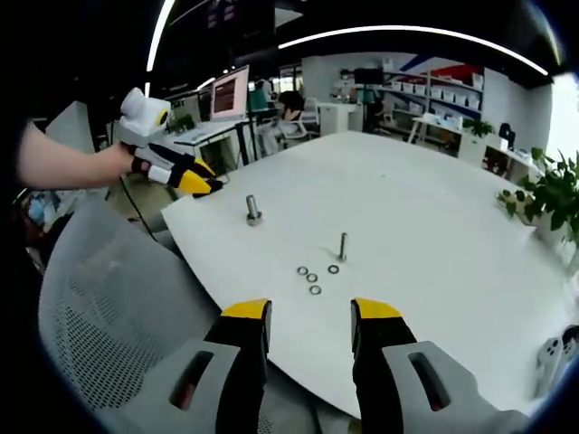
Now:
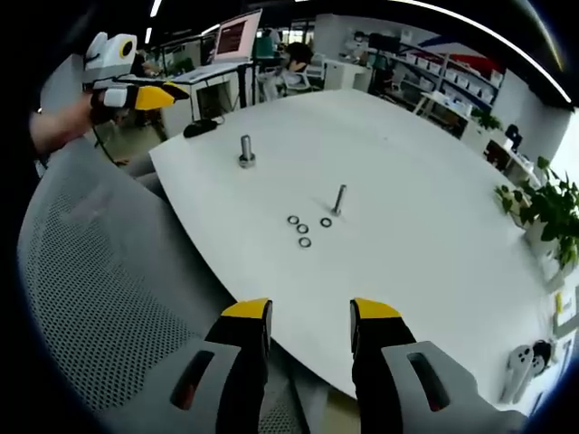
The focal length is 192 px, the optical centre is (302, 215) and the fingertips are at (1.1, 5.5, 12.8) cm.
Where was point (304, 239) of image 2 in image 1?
[314, 286]
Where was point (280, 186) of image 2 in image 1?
[288, 240]
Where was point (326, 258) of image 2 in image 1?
[336, 302]
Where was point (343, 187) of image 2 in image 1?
[344, 235]
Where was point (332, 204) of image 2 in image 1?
[337, 252]
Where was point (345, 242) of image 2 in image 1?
[353, 284]
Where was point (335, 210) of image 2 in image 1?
[340, 256]
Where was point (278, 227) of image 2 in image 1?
[289, 278]
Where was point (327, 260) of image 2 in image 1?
[338, 304]
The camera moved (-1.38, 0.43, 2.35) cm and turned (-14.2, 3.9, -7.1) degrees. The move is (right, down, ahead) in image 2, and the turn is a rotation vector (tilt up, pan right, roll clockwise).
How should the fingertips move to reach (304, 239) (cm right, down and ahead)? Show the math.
Same point in image 1: (314, 286)
Lens distortion: small
With the camera's turn undone = (314, 286) rotated by (14.2, -3.9, 7.1) degrees = (295, 236)
Parallax in x = 295 - 304 = -9 px, too small to triangulate
Depth by eye ≈ 28.3 cm
Right of the camera = (x - centre x) × depth / focal length = (304 - 302) × 28.3 / 192 = 0.3 cm
Down from the camera = (y - centre y) × depth / focal length = (239 - 215) × 28.3 / 192 = 3.5 cm
Offset = (right, down, depth) - fingertips = (0.3, 3.5, 28.3) - (1.1, 5.5, 12.8) = (-0.8, -2.0, 15.5) cm
Between the fingers? no
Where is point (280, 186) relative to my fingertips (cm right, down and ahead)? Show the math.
Same point in image 1: (288, 240)
Lens distortion: small
With the camera's turn undone = (288, 240) rotated by (14.2, -3.9, 7.1) degrees = (275, 190)
Parallax in x = 275 - 280 = -5 px, too small to triangulate
Depth by eye ≈ 35.1 cm
Right of the camera = (x - centre x) × depth / focal length = (280 - 302) × 35.1 / 192 = -4.0 cm
Down from the camera = (y - centre y) × depth / focal length = (186 - 215) × 35.1 / 192 = -5.3 cm
Offset = (right, down, depth) - fingertips = (-4.0, -5.3, 35.1) - (1.1, 5.5, 12.8) = (-5.1, -10.8, 22.3) cm
Between the fingers? no
